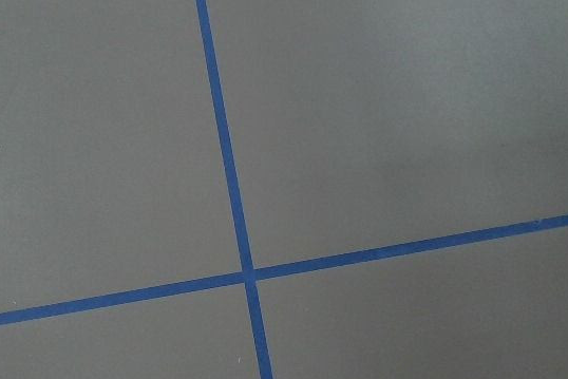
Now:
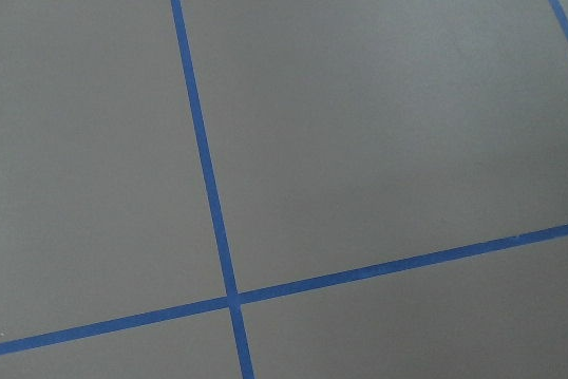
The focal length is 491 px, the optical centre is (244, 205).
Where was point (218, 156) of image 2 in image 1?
[236, 131]
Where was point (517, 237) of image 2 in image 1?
[539, 221]
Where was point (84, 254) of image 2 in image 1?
[99, 225]
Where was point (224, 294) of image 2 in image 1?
[240, 269]
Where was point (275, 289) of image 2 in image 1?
[291, 266]
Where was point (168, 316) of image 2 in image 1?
[182, 289]
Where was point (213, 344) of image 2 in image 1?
[227, 319]
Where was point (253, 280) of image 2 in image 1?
[270, 256]
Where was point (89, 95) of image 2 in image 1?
[106, 65]
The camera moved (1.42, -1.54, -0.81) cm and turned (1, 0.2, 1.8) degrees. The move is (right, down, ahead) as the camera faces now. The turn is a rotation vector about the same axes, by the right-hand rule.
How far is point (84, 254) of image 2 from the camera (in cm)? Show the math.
Match in image 1: (99, 225)
Lens distortion: small
With the camera's turn undone = (99, 225) rotated by (-1, -0.2, -1.8) degrees = (98, 238)
Parallax in y = 238 - 254 = -16 px
Pixels from centre = 238 - 205 = 33 px
Depth = (focal length × move down - pixels from centre × move ahead) / parallax = (491 × (-1.54) - 33 × (-0.81)) / (-16) = (-756.14 - (-26.73)) / (-16) = -729.41 / (-16) = 45.6 cm
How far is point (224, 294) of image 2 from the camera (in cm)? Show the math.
Match in image 1: (240, 269)
Lens distortion: small
With the camera's turn undone = (240, 269) rotated by (-1, -0.2, -1.8) degrees = (240, 278)
Parallax in x = 240 - 224 = 16 px
Pixels from centre = 240 - 244 = -4 px
Depth = (focal length × move right - pixels from centre × move ahead) / parallax = (491 × 1.42 - (-4) × (-0.81)) / 16 = (697.22 - 3.24) / 16 = 693.98 / 16 = 43.4 cm
